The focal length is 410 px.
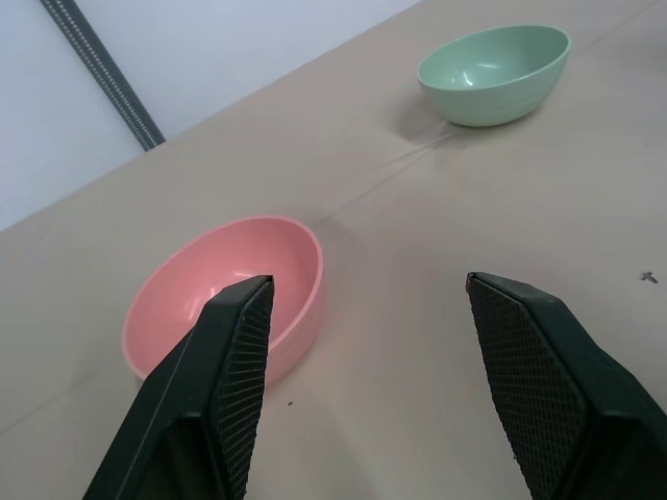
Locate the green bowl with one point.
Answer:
(494, 76)

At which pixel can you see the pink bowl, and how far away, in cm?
[248,248], 31.2 cm

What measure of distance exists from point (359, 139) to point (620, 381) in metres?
0.398

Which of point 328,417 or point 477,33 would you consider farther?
point 477,33

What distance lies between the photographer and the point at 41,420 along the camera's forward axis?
0.295 meters

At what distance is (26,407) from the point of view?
0.310 meters

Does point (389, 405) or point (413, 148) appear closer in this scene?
point (389, 405)

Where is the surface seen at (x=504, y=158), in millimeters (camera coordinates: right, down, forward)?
(138, -75, 329)

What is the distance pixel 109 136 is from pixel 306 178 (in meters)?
0.450

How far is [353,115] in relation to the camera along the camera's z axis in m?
0.477

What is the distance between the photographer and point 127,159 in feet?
2.306

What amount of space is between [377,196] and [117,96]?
1.711 ft

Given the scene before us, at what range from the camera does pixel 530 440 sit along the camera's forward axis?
72 millimetres

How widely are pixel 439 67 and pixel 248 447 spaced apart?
426mm

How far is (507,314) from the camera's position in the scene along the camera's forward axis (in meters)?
0.081

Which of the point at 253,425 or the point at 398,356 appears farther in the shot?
the point at 398,356

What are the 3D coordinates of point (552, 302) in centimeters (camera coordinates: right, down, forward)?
(4.1, 0.9, 7.5)

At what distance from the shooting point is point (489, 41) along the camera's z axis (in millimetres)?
410

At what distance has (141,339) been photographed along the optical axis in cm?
25.9
